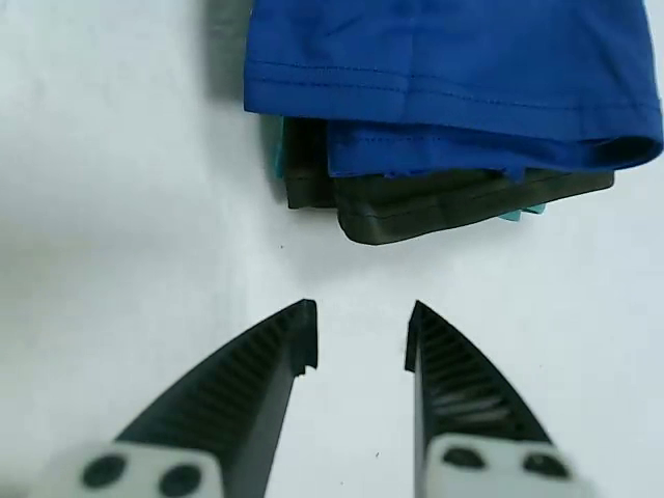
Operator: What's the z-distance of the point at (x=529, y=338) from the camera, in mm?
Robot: Somewhere near 251 mm.
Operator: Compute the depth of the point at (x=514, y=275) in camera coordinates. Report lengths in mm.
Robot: Somewhere near 249 mm.
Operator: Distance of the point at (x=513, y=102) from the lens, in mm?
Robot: The camera is 172 mm from the point at (x=513, y=102).
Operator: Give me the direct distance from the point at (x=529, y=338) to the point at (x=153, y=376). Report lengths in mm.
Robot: About 187 mm, straight-line.
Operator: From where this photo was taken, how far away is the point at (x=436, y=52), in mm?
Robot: The point at (x=436, y=52) sits about 171 mm away.
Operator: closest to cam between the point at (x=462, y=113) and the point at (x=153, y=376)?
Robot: The point at (x=462, y=113) is in front.
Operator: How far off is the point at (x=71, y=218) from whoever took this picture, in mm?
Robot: It's about 184 mm away.
